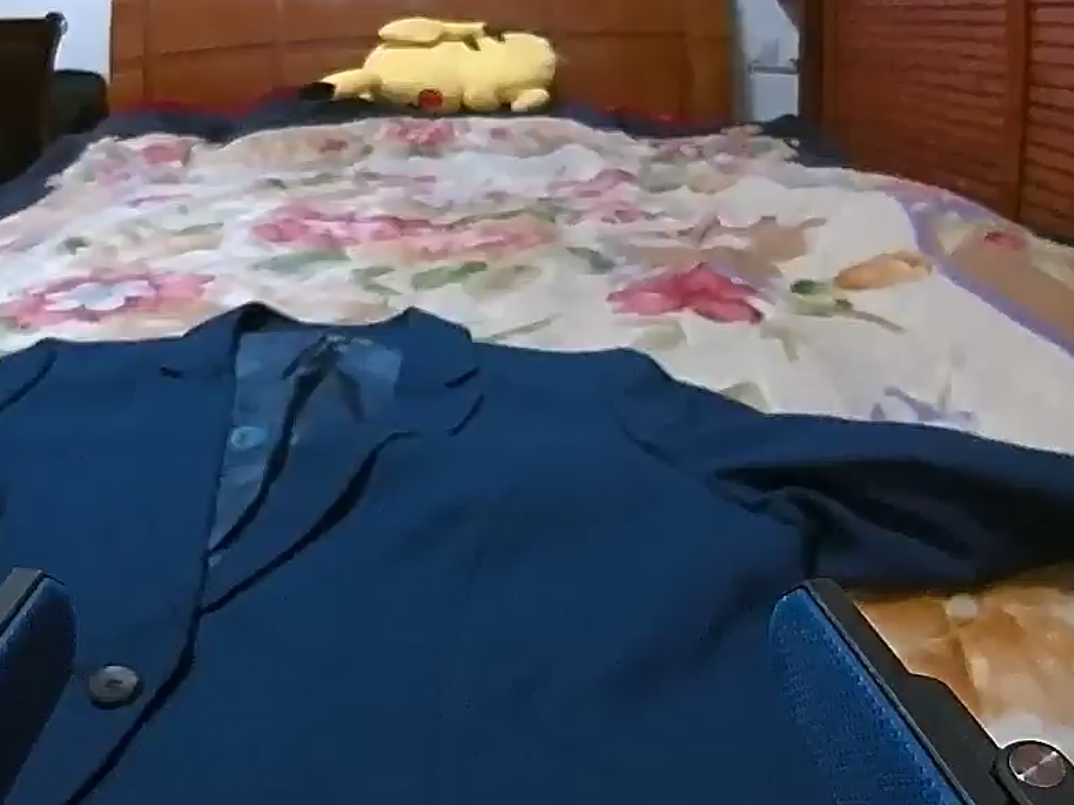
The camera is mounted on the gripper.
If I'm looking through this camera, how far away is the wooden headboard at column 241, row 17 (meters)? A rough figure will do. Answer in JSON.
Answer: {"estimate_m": 1.88}
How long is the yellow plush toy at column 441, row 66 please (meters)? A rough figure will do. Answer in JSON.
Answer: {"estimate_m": 0.39}
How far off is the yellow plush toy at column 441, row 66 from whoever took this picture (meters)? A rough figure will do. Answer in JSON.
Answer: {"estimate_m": 1.67}
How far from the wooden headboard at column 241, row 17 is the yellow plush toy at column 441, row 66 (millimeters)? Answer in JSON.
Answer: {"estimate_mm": 552}
